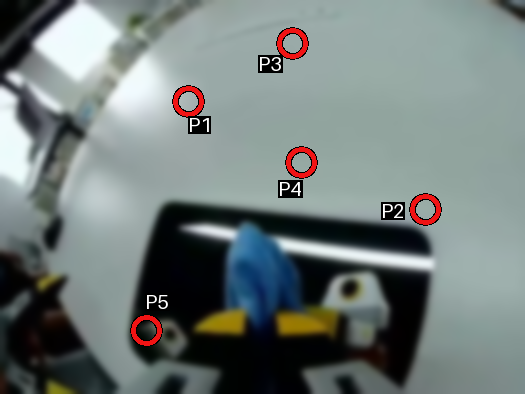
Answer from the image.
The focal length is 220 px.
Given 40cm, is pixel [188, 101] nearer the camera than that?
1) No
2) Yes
2
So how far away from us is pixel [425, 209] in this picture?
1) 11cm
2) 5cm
1
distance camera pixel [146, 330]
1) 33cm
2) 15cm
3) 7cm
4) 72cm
2
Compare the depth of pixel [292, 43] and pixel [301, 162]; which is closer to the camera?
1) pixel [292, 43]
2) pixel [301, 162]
2
